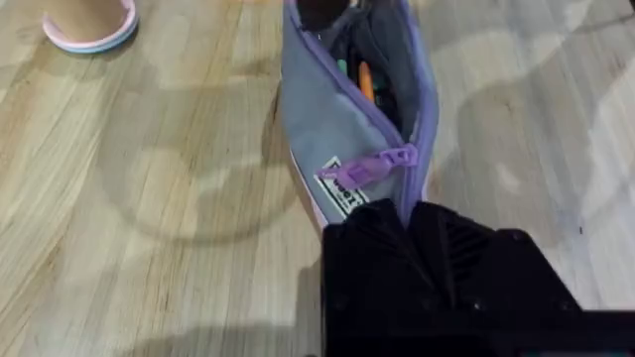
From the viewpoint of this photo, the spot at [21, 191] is 268 mm away.
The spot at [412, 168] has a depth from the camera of 185 mm.
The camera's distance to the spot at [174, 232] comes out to 260 mm.
